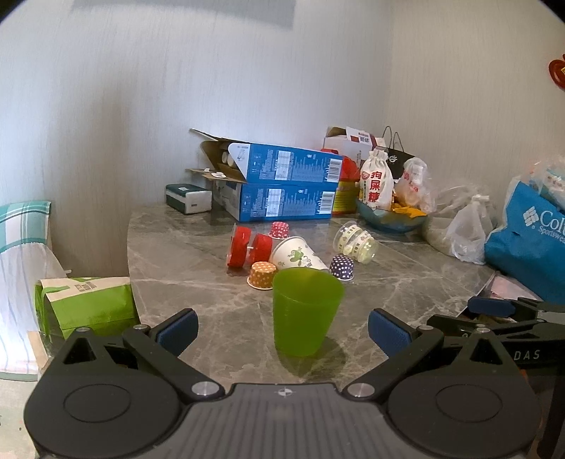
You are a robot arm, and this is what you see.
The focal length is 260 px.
Suppose a person claims the green cup at [297, 311] is closer to the lens than the white paper cup at [293, 252]. Is that person right or wrong?
(1) right (2) wrong
(1) right
In a depth map from this camera where larger values mean farther, would the white paper cup at [293, 252] have a smaller value than the green cup at [297, 311]?
(1) yes (2) no
(2) no
